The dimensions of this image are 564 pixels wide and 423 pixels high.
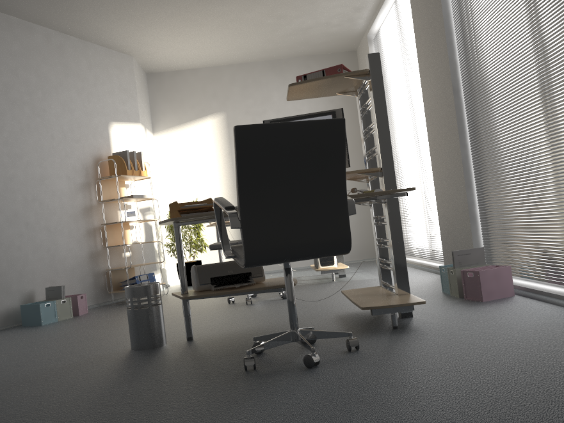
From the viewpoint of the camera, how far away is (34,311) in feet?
16.6

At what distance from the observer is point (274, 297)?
5016mm

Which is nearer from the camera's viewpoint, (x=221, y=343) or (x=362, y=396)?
(x=362, y=396)

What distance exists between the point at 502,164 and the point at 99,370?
284cm

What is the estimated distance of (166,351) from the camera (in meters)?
3.15

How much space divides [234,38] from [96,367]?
16.4 ft

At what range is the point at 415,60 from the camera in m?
5.59

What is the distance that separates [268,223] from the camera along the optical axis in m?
2.42

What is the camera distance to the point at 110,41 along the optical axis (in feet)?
21.6

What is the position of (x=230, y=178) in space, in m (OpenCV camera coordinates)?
(-0.72, -0.46, 7.97)

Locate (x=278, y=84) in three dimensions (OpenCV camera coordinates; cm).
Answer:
(-5, -180, 803)

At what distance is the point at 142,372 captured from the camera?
2.70 metres

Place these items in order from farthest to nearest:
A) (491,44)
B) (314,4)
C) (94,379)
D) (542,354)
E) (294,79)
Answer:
(294,79) → (314,4) → (491,44) → (94,379) → (542,354)

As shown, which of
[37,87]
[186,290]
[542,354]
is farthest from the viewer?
[37,87]

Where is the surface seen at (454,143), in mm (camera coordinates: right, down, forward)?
(1378, -548, 4549)

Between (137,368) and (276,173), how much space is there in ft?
4.04

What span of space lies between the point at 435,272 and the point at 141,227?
3542 millimetres

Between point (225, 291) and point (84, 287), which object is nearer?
point (225, 291)

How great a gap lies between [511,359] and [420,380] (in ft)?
1.33

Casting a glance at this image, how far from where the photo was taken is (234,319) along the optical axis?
403cm

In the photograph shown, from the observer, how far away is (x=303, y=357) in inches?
103

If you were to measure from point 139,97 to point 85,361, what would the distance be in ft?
15.8
